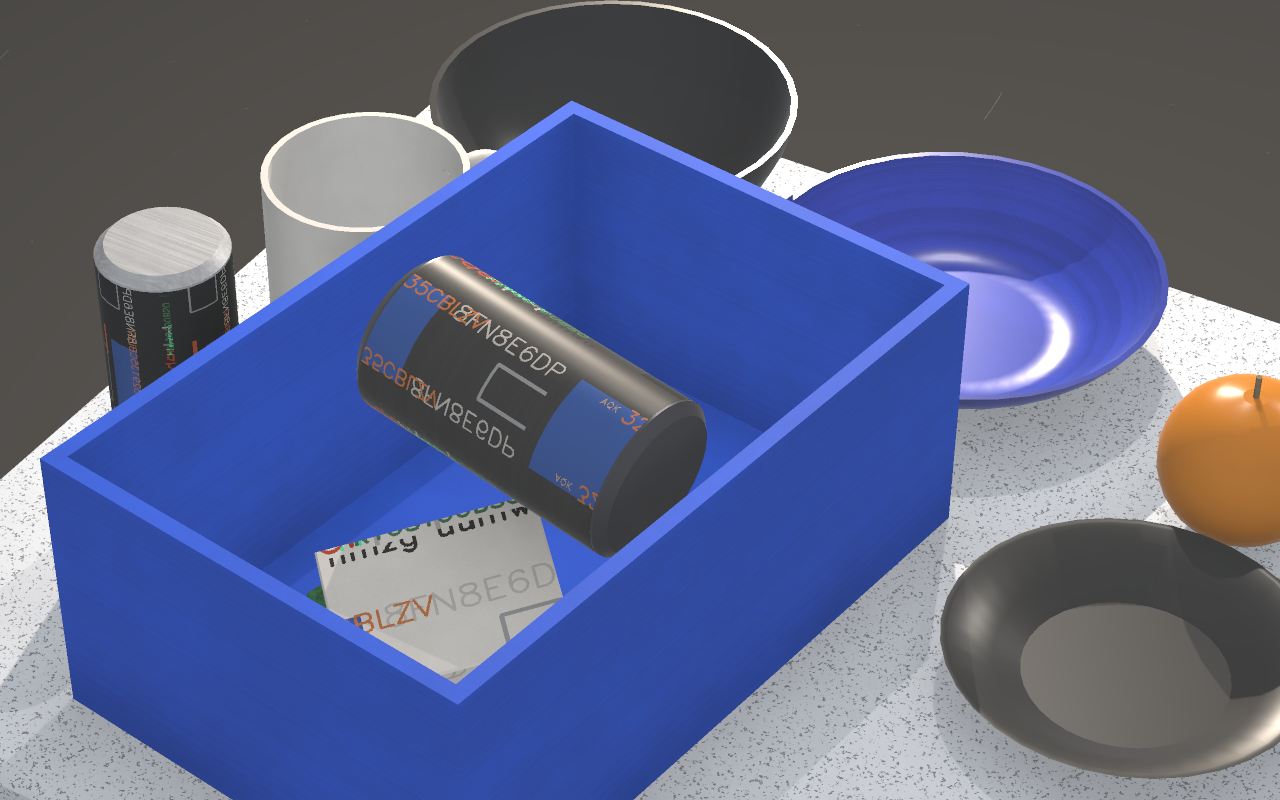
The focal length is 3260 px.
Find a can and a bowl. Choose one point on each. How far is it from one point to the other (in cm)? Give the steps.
Can: at (530, 403), depth ~ 117.8 cm
Bowl: at (1019, 262), depth ~ 146.2 cm
Offset in the image plane ~ 21.9 cm
Depth offset = 146.2 - 117.8 = 28.4 cm
Total distance = sqrt(offset in the image plane**2 + depth offset**2) = sqrt(21.9**2 + 28.4**2) = 35.9 cm
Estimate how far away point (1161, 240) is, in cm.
268.3
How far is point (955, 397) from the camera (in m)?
1.292
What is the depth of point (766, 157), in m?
1.436
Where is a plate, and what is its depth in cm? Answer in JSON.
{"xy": [1120, 647], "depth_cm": 127.0}
